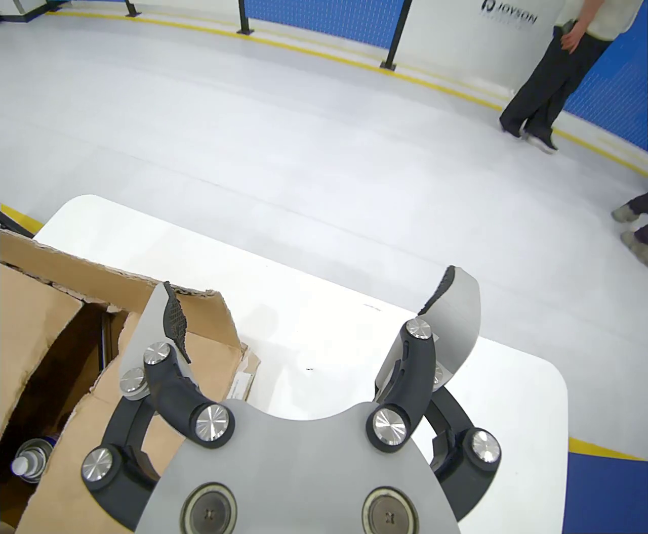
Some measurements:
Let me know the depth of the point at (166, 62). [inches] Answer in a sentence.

In camera coordinates, the point at (166, 62) has a depth of 75.2 in.

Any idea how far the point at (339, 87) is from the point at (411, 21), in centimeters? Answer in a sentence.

Measured point to point, the point at (339, 87) and the point at (411, 21) are 86.7 cm apart.

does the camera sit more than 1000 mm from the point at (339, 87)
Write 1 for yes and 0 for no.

1

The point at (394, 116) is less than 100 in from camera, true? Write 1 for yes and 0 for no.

1

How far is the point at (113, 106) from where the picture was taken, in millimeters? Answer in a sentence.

From the viewpoint of this photo, the point at (113, 106) is 1624 mm away.

